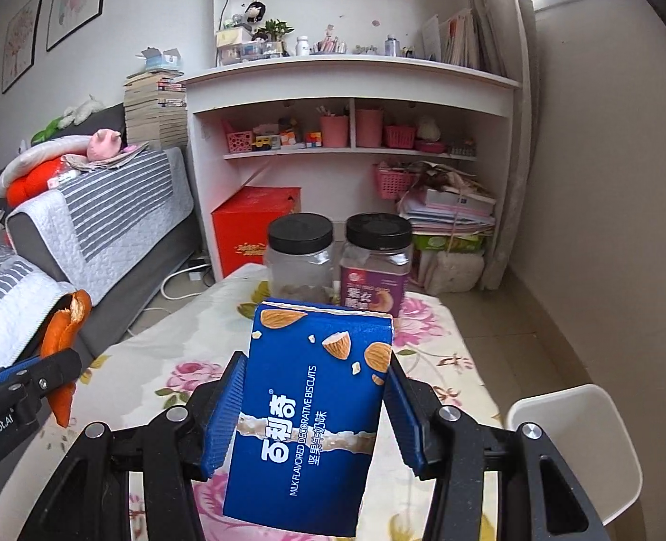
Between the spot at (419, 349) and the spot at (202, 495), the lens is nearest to the spot at (202, 495).
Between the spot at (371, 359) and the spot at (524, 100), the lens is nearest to the spot at (371, 359).
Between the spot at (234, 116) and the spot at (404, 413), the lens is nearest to the spot at (404, 413).
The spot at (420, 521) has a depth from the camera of 19.4 centimetres.
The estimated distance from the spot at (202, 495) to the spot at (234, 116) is 119.7 centimetres.
